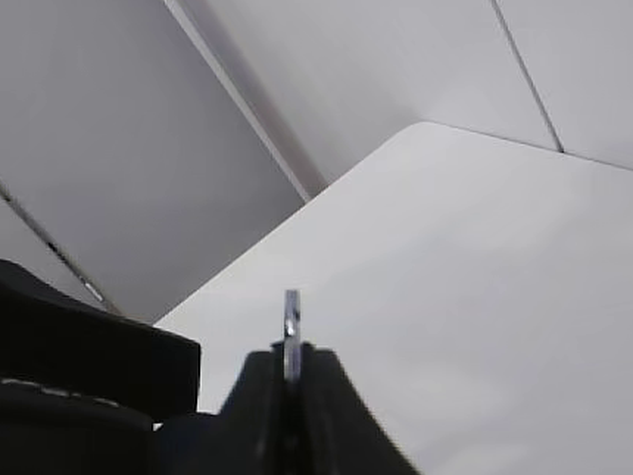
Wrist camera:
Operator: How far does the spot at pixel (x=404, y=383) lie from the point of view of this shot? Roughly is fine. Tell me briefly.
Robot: Its depth is about 0.46 meters.
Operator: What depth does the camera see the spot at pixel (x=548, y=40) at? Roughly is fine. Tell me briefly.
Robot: Close to 0.45 meters.
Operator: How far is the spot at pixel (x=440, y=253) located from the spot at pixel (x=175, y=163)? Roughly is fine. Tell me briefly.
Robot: About 0.68 meters.
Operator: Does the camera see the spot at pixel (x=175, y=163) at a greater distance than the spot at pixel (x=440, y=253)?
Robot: Yes
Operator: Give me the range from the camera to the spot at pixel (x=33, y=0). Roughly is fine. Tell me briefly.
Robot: It's 0.98 meters away.
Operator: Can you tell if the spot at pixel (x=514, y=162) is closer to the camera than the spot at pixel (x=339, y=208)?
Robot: Yes
